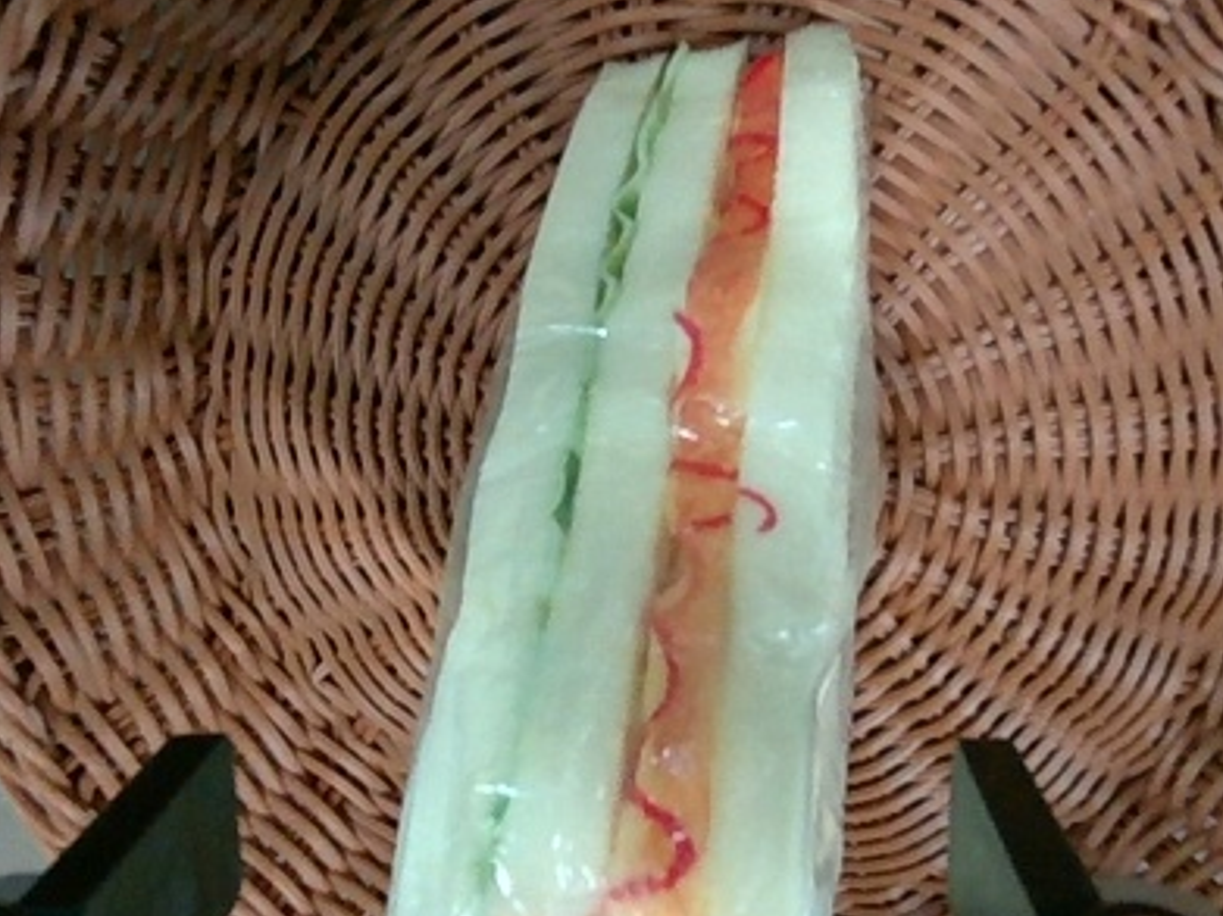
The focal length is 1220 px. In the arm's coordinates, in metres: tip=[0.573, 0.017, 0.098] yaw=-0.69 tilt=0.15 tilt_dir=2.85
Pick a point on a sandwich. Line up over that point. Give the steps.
Sandwich: at (655, 604)
Spot straight below the gripper: (603, 754)
Error right in the image ≈ 0.008 m
Error up in the image ≈ 0.025 m
Image right, in the arm's axes = (cos(yaw), sin(yaw)) = (cos(-0.69), sin(-0.69)) = (0.771, -0.637)
Image up, in the arm's axes = (-sin(yaw), cos(yaw)) = (0.637, 0.771)
Move = error right × image right + error up × image up = 0.008 × (0.771, -0.637) + 0.025 × (0.637, 0.771) = (0.022, 0.014) m
Target = tip + move = (0.573, 0.017) + (0.022, 0.014) = (0.595, 0.031) m
Distance to move = √(0.022² + 0.014²) = 0.026 m
Lined up already (within 0.02 m)? 0.026 ≥ 0.02, so no
